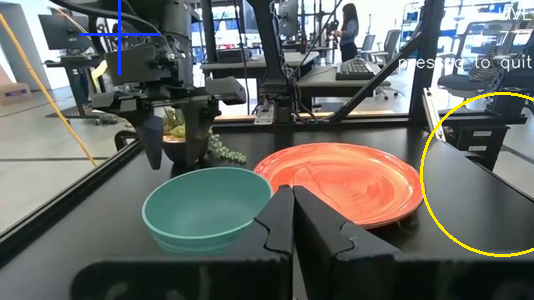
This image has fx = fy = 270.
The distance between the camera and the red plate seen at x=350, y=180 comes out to 461 mm.
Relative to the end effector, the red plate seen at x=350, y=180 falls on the right.
